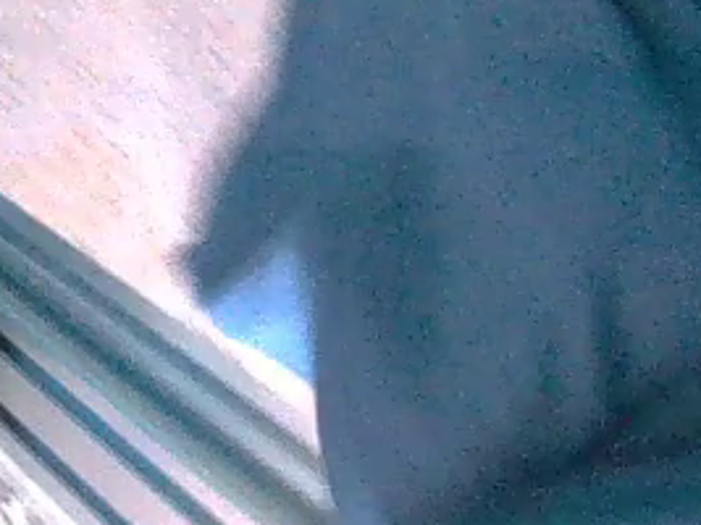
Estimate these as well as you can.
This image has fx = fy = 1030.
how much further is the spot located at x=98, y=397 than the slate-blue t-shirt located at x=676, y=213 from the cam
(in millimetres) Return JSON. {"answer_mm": 156}
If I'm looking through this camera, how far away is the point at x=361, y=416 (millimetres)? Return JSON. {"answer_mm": 211}
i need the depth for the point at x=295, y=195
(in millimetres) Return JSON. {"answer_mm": 243}
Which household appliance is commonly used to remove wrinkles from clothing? An iron.
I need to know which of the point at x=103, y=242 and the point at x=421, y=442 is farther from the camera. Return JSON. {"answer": "point at x=103, y=242"}
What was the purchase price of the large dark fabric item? The photo cannot show that.
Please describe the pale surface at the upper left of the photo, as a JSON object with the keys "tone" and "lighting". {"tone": "pale pinkish", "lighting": "bright"}
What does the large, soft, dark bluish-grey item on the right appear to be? A piece of fabric, possibly a garment.
